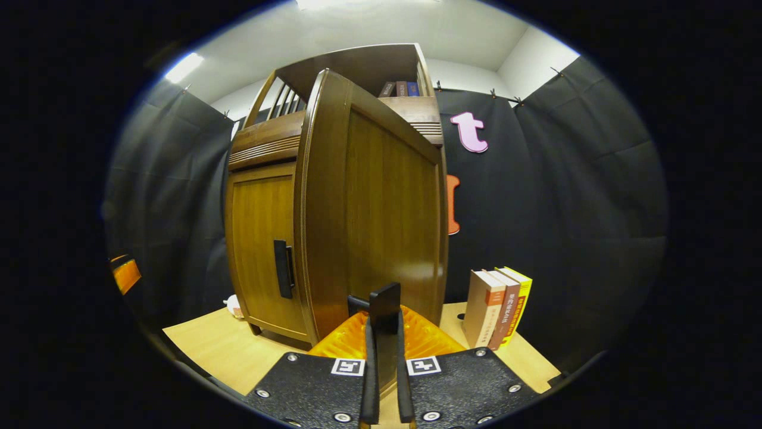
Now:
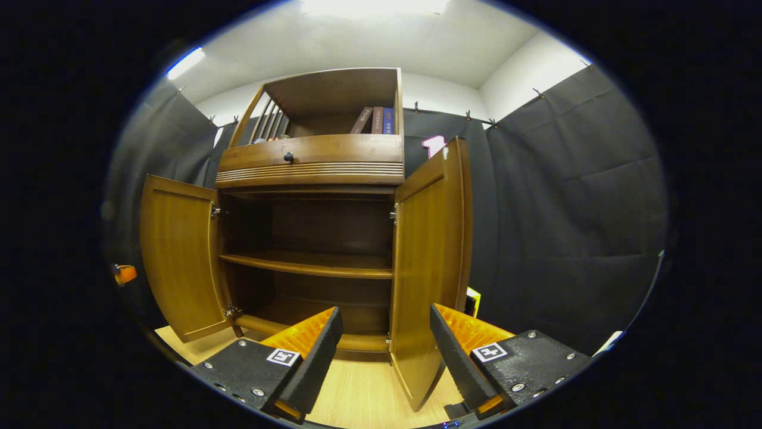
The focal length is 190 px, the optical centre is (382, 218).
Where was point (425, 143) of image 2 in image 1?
[453, 119]
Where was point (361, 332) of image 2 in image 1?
hidden
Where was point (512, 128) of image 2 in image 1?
[539, 105]
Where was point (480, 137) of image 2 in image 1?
[509, 115]
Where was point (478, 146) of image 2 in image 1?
[508, 123]
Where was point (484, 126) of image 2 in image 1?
[511, 104]
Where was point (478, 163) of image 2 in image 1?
[511, 140]
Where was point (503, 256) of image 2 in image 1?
[544, 239]
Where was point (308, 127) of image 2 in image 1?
hidden
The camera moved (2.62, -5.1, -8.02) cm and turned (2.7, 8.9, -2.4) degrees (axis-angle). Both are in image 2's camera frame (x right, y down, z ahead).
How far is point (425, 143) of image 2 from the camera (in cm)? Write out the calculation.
In image 1: (453, 119)
Lens distortion: too large to triangulate
Depth ≈ 101.9 cm
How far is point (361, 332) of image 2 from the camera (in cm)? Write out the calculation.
In image 1: hidden, so can't triangulate
Depth ≈ 54.7 cm
